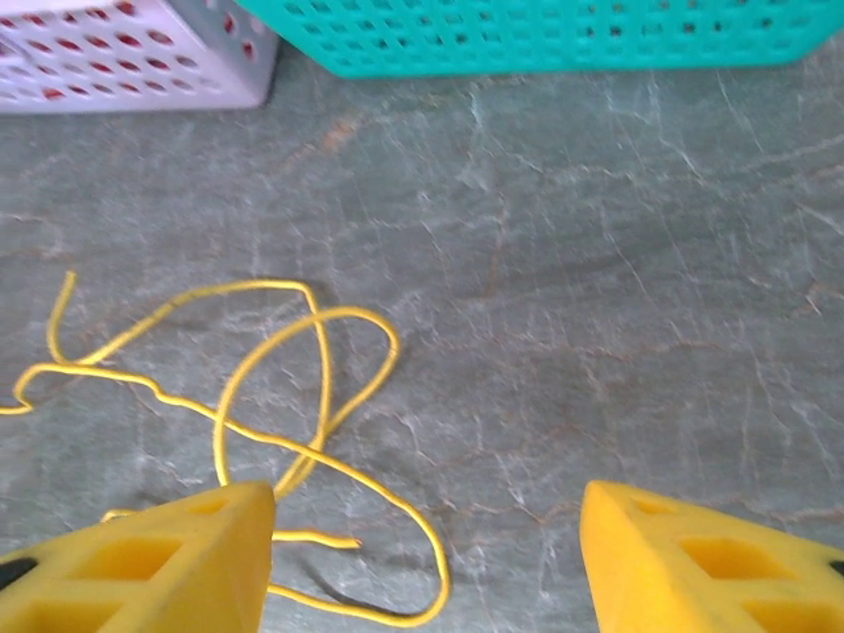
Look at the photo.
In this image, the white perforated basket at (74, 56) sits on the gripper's left.
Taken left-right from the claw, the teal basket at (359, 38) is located 26 mm left.
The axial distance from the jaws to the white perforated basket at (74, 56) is 168 mm.
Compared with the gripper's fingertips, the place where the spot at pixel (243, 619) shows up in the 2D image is lower.
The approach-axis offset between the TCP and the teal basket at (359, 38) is 146 mm.
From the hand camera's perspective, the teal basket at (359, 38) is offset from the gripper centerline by 80 mm up.
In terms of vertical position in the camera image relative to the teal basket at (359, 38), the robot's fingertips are further down.
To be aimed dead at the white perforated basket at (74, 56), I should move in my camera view up.
